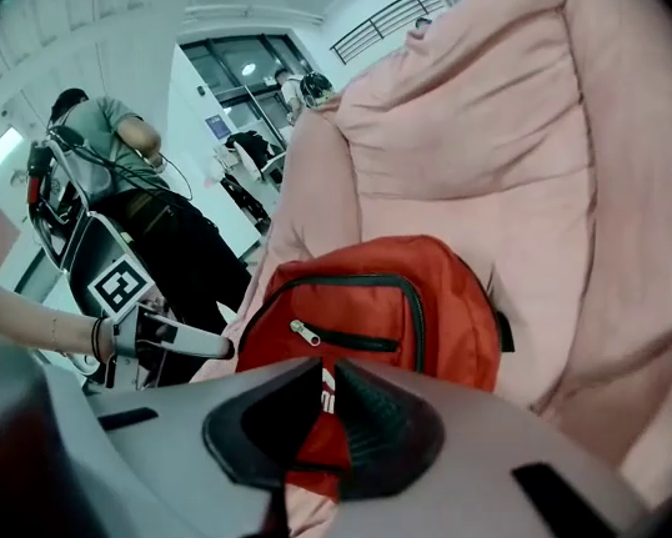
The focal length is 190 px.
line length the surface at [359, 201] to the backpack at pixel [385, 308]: 0.23 metres
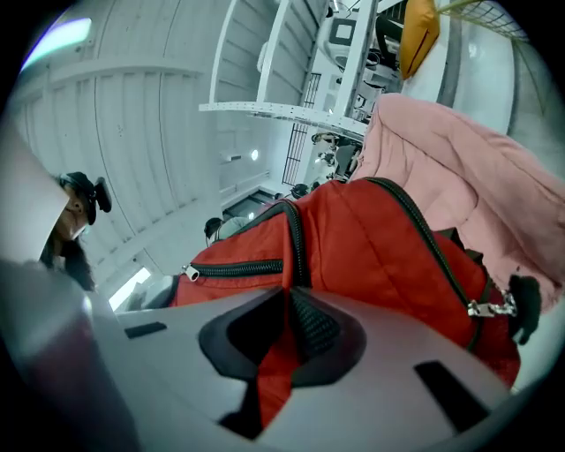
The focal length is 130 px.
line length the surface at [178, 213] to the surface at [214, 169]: 0.90 metres
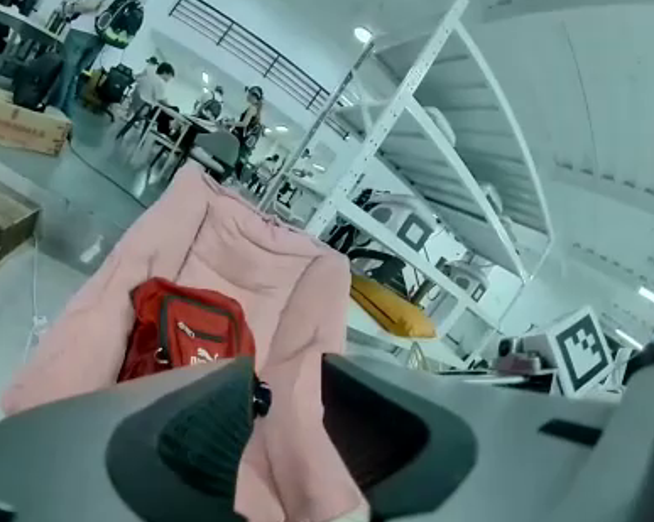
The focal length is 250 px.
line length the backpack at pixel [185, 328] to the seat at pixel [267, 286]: 0.30 metres
